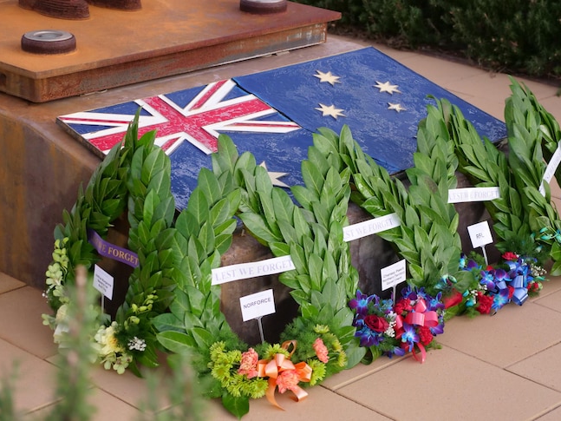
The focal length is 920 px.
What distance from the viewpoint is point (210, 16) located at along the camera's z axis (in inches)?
183

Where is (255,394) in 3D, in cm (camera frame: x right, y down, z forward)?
(-8, 60, 298)

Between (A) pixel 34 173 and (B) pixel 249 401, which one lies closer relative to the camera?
(B) pixel 249 401

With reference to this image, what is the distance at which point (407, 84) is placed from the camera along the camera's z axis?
4.44 meters

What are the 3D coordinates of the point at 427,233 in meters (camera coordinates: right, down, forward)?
(0.56, 0.09, 3.49)

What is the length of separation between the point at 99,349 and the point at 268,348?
1.88ft

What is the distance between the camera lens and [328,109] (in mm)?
4052

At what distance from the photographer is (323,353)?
9.97ft

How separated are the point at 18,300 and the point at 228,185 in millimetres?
1109

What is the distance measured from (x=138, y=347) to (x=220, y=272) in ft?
1.24

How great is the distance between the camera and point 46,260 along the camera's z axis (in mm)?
3671

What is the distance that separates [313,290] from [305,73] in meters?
1.54

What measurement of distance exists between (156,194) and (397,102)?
5.17ft

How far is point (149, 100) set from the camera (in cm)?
384

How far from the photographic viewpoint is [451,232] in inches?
140

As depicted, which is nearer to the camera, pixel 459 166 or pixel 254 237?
pixel 254 237

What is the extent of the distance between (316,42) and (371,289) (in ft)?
5.78

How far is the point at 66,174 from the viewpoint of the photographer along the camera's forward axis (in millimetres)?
3490

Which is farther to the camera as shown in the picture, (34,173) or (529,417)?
(34,173)

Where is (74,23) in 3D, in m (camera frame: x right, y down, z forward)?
(-0.99, -0.90, 4.39)

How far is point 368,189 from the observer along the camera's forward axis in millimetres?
3433
